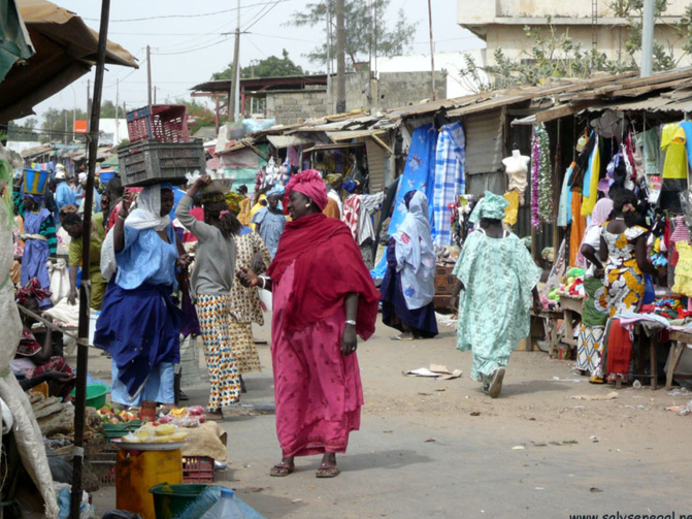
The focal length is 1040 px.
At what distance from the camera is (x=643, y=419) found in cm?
871

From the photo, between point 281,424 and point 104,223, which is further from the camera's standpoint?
point 104,223

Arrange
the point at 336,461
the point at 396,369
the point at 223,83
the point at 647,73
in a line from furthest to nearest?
the point at 223,83
the point at 647,73
the point at 396,369
the point at 336,461

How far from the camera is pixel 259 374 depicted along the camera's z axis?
38.0 ft

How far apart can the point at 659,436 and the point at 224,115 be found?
55845 millimetres

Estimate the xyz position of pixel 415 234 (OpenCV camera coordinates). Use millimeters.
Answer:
(942, -337, 14126)

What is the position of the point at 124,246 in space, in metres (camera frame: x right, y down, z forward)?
(-1.65, -0.10, 7.69)

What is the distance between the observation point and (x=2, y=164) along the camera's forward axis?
4025 millimetres

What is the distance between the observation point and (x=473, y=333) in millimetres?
10283

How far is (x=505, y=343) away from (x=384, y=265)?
857 cm

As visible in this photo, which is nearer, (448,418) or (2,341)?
(2,341)

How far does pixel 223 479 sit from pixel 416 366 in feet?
18.3

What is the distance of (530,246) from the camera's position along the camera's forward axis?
50.2 feet

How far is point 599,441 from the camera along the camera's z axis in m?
7.90

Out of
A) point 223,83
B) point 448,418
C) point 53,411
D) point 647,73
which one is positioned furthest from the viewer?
point 223,83

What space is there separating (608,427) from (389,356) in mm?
4722

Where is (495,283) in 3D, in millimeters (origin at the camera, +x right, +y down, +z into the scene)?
(1481, 235, 10260)

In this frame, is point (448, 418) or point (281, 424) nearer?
point (281, 424)

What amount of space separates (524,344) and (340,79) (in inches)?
628

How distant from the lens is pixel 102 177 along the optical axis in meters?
34.4

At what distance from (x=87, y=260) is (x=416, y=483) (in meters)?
2.96

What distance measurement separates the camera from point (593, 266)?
10.8 m

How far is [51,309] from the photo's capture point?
11.2 meters
